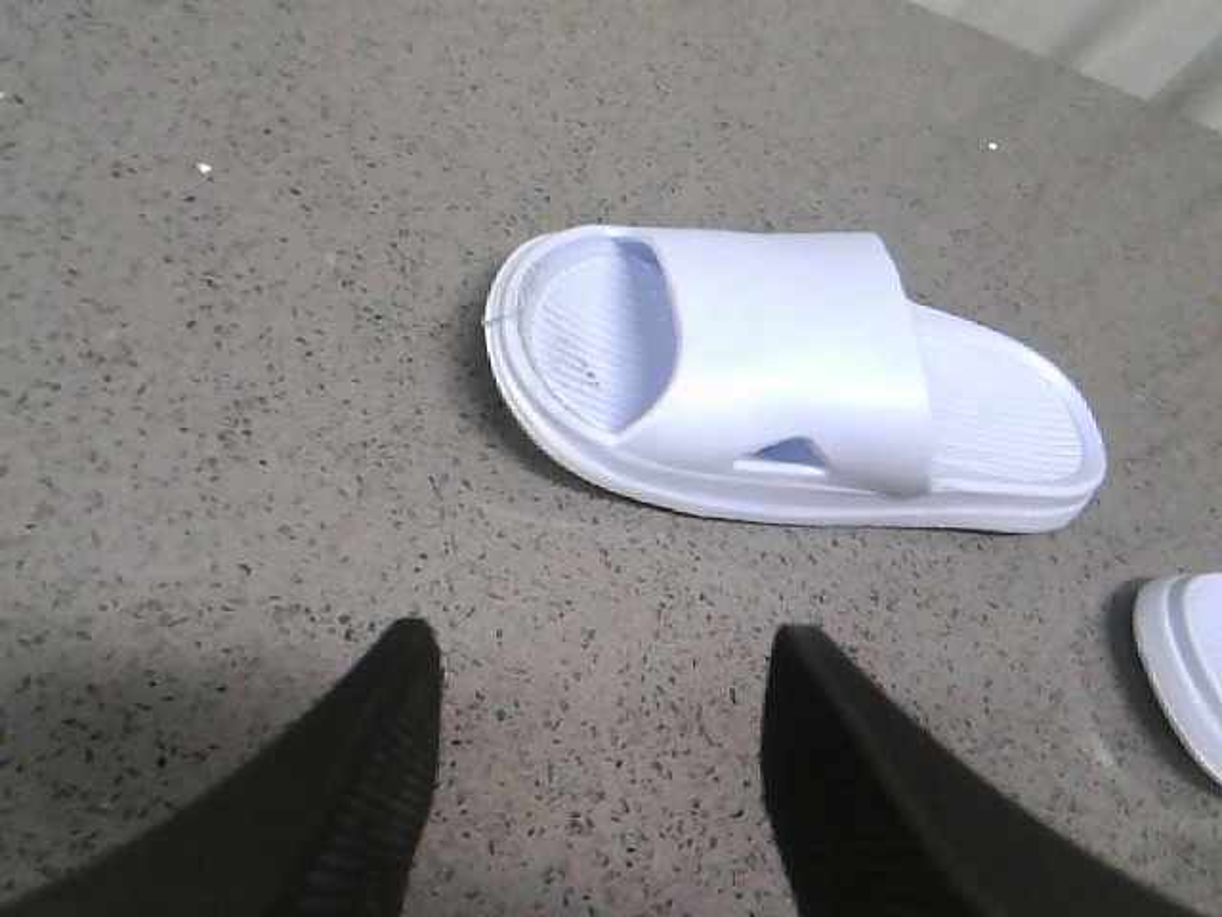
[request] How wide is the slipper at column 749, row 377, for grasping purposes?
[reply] ~9.2 cm
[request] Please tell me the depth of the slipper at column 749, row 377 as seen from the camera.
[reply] ~25.9 cm
